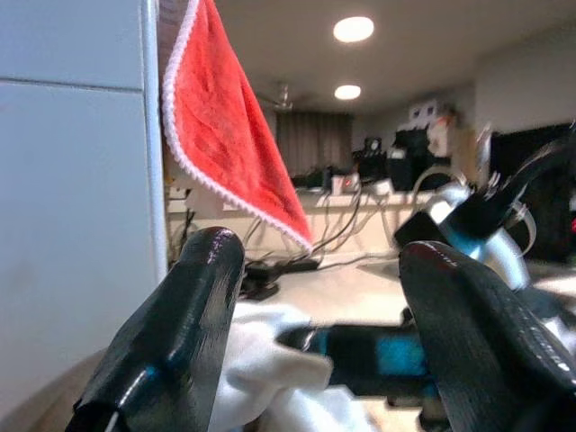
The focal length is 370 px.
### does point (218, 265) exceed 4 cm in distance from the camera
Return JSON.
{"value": true}

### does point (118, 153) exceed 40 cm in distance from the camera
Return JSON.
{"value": false}

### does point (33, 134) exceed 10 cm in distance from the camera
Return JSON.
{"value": true}

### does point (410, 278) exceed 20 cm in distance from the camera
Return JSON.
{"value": false}

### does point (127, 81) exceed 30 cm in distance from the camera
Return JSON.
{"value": false}

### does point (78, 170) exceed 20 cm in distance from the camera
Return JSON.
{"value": true}

